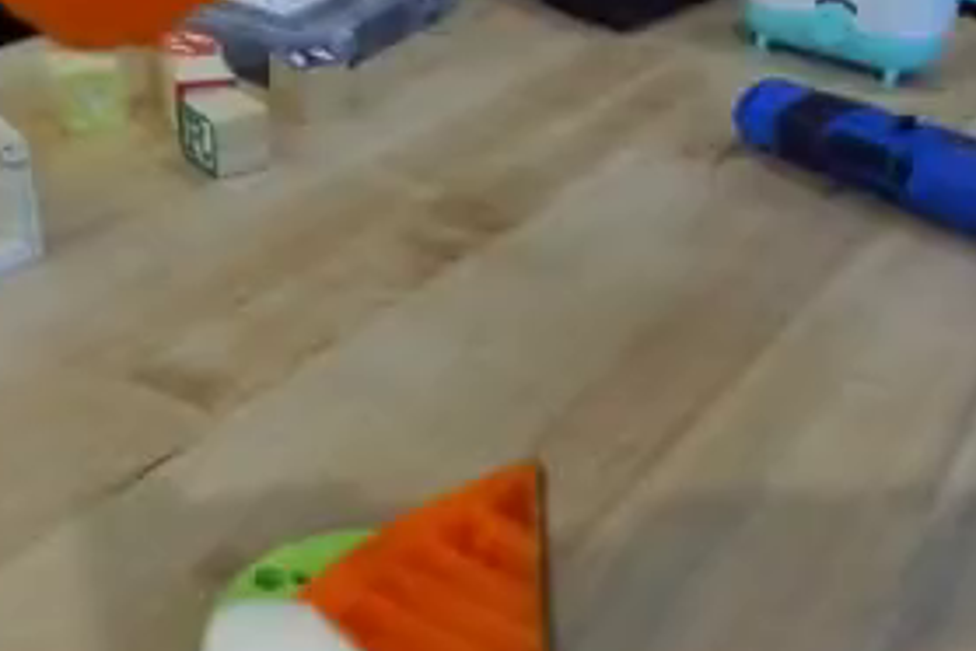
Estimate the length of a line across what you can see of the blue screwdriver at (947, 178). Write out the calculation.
Physical size ≈ 4.2 cm
Endpoints: (932, 217), (964, 135)
Size in the image = √((964 - 932)² + (217 - 135)²) = 88 px
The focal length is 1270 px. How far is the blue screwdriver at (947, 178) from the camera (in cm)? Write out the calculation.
Depth = focal length × physical size / size in the image = 1270 × 4.2 / 88 = 60.6 cm
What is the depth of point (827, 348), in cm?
54.0
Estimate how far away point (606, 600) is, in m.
0.403
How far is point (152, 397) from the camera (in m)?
0.460
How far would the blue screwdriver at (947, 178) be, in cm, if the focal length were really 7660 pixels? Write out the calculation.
Depth = focal length × physical size / size in the image = 7660 × 4.2 / 88 = 365.6 cm
